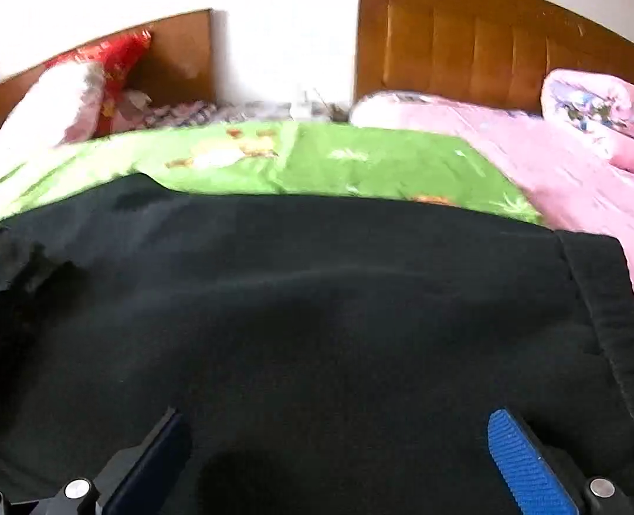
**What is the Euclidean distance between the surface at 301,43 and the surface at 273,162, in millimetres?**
1341 mm

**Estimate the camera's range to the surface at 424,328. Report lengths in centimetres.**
14.2 cm

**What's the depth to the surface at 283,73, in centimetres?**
149.6 cm

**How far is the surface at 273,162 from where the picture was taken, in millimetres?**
376 mm

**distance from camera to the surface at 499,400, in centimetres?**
11.4 cm

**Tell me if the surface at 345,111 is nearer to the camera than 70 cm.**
No

